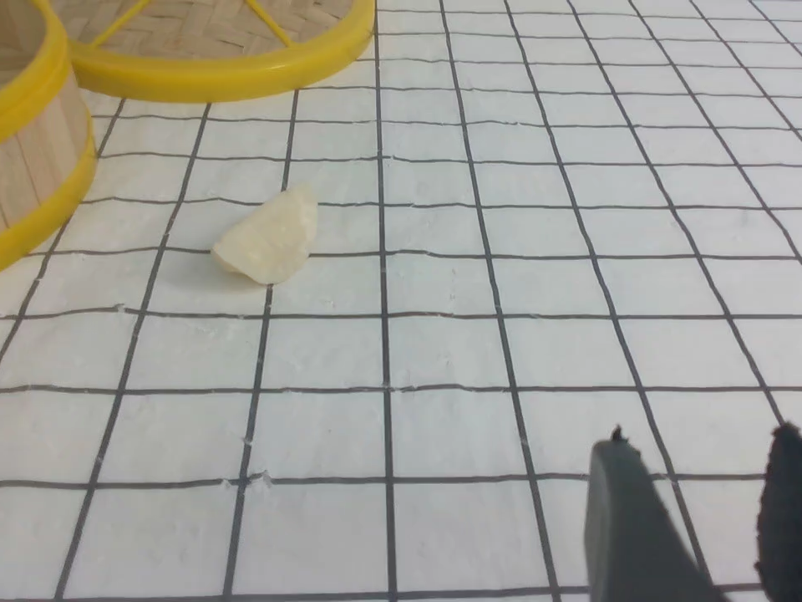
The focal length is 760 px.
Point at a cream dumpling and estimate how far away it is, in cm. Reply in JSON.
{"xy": [269, 237], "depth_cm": 32.1}
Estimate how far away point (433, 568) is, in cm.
23.0
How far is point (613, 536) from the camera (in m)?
0.087
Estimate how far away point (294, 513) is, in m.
0.242
